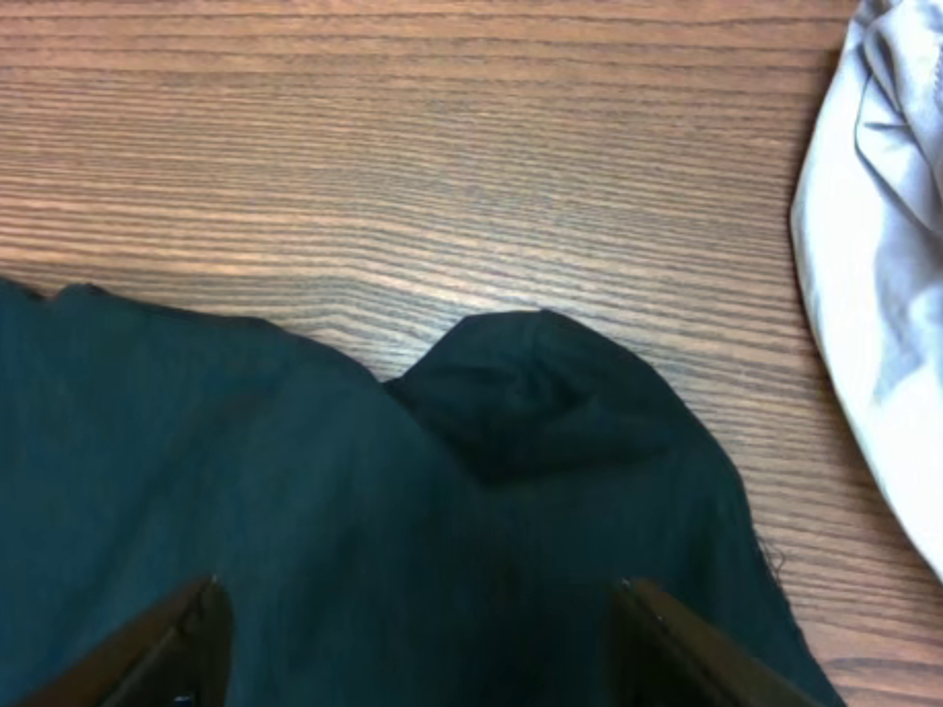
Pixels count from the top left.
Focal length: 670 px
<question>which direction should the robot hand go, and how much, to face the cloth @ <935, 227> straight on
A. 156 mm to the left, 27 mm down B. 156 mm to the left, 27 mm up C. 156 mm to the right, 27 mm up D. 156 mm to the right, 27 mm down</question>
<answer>C</answer>
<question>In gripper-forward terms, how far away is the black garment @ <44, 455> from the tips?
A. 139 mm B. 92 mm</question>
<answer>A</answer>
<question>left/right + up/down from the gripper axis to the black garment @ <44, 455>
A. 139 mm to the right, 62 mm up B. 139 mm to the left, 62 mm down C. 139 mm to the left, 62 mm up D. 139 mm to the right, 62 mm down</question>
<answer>B</answer>
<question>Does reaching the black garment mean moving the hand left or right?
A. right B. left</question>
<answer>B</answer>
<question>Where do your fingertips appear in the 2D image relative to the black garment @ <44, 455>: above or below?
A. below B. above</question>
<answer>A</answer>
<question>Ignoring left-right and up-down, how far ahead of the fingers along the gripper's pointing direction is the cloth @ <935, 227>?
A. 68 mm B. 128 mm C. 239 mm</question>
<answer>B</answer>
